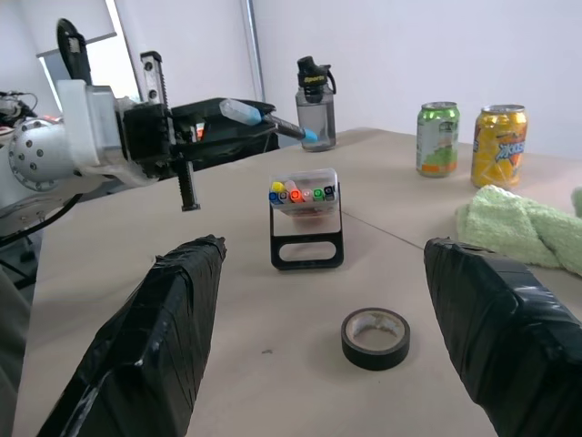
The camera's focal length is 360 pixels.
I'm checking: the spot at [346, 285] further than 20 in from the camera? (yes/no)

No.

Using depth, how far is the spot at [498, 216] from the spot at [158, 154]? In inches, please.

13

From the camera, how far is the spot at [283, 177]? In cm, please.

37

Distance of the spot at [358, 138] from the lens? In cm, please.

83

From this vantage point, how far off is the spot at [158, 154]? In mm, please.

257

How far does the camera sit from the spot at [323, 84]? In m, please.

0.74

